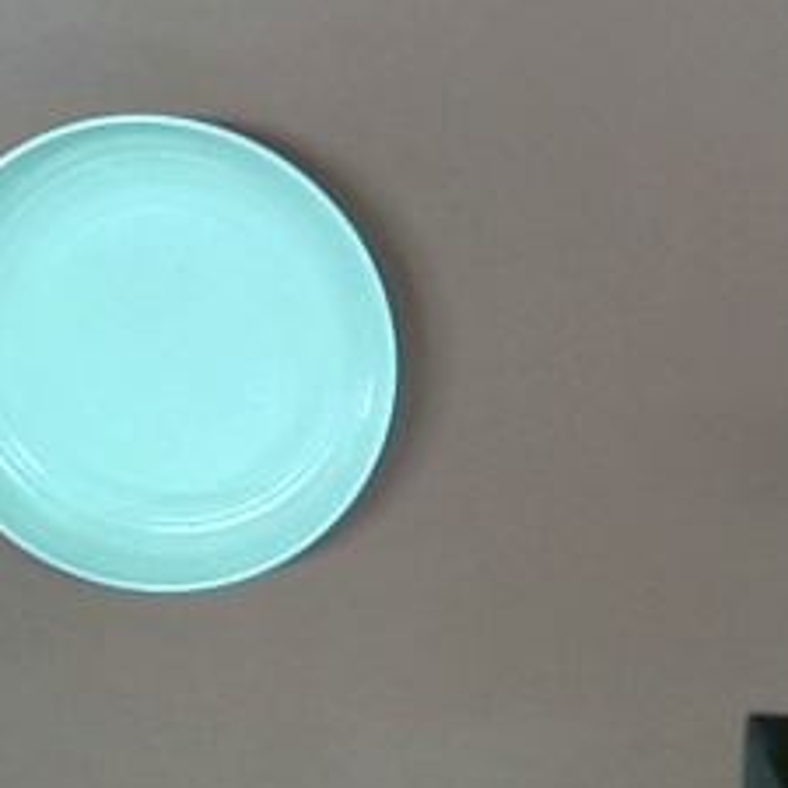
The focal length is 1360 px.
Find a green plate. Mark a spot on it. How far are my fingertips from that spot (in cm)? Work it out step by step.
Where the fingertips would meet: at (360, 744), depth ≈ 16.4 cm
Green plate: at (159, 358), depth ≈ 56.5 cm
Ahead = object depth - fingertip depth = 56.5 - 16.4 = 40.1 cm
Right of the fingertips ≈ -11.0 cm
Down from the fingertips ≈ -1.5 cm
Total distance = √(ahead² + right² + down²) = √(40.1² + (-11.0)² + (-1.5)²) = 41.6 cm
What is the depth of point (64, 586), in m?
0.594
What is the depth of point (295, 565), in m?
0.588
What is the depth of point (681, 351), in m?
0.562
